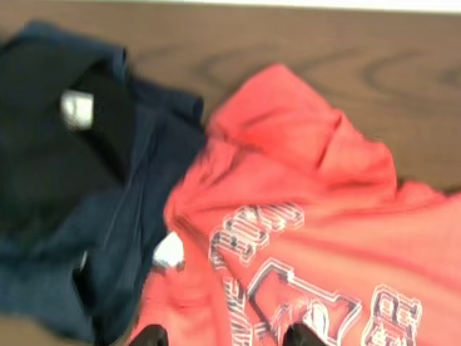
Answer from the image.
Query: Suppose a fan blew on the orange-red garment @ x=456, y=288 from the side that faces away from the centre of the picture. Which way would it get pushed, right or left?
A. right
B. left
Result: B. left
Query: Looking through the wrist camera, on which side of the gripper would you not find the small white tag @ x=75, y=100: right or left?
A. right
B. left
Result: A. right
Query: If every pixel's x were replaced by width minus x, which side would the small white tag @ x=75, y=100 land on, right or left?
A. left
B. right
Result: B. right
